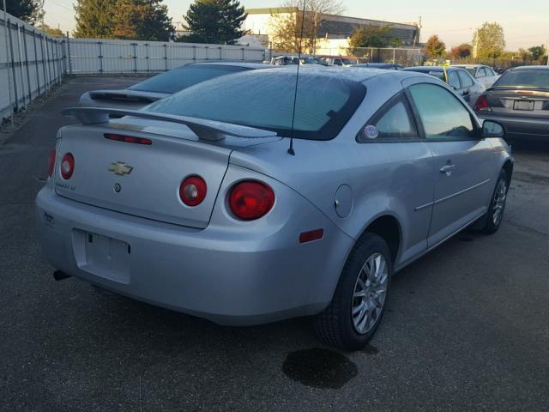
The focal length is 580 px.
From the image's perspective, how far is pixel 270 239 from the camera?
2.54m

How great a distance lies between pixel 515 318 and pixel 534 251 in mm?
1621

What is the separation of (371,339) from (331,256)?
0.79 metres

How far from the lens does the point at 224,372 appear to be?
2.92m

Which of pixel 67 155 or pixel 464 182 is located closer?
pixel 67 155

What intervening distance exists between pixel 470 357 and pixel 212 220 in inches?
65.5

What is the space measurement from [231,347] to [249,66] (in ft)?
17.3

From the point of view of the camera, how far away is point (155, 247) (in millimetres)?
2643

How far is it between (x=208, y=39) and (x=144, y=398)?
64.1 m

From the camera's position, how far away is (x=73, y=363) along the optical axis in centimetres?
294

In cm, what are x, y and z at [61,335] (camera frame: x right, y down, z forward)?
(-120, 73, 323)

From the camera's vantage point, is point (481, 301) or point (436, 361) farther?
point (481, 301)

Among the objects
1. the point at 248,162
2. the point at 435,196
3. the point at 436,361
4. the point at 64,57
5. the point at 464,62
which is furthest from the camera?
the point at 464,62

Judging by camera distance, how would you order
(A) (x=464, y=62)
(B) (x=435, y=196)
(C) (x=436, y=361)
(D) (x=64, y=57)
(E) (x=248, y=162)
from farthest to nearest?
(A) (x=464, y=62) > (D) (x=64, y=57) > (B) (x=435, y=196) > (C) (x=436, y=361) > (E) (x=248, y=162)

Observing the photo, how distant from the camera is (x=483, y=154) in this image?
4.76m

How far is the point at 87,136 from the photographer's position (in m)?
3.07

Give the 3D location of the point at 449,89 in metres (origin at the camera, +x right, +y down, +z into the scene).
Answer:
(1.39, -0.92, 4.55)

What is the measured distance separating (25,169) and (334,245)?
19.9 ft

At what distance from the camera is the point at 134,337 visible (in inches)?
127

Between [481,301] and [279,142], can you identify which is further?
[481,301]

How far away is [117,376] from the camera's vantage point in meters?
2.84

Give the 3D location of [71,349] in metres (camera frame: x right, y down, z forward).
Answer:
(-1.09, 0.77, 3.08)

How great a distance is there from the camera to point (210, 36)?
63.6m
